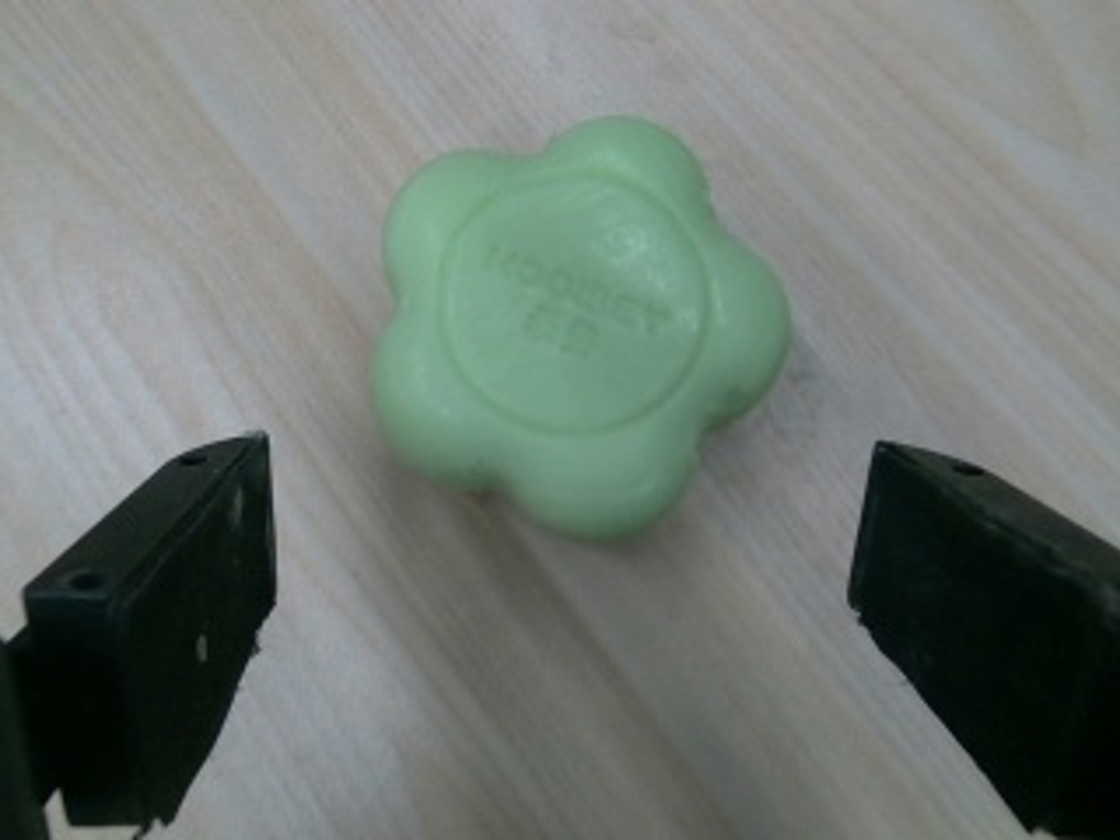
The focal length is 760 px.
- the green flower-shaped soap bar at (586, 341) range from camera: 4 inches
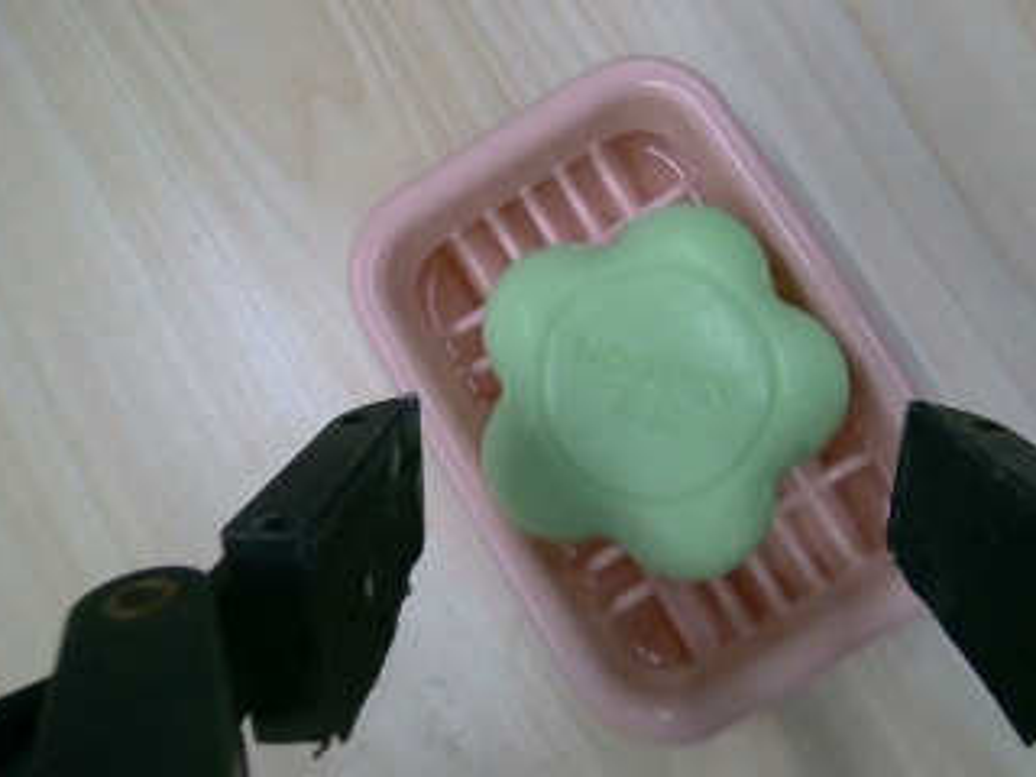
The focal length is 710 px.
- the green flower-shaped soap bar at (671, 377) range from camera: 5 inches
